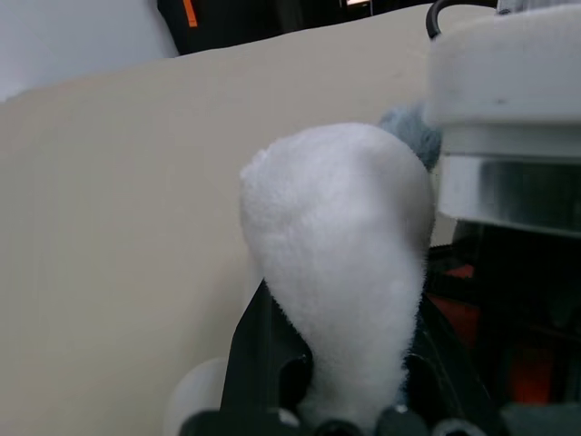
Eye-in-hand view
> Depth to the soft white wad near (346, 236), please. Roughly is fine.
6 cm
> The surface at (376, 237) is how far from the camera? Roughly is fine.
6 cm
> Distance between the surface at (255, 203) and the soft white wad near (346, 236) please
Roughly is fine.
2 cm
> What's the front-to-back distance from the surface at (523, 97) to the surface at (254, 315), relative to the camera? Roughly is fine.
2 cm
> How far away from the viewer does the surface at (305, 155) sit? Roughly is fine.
7 cm
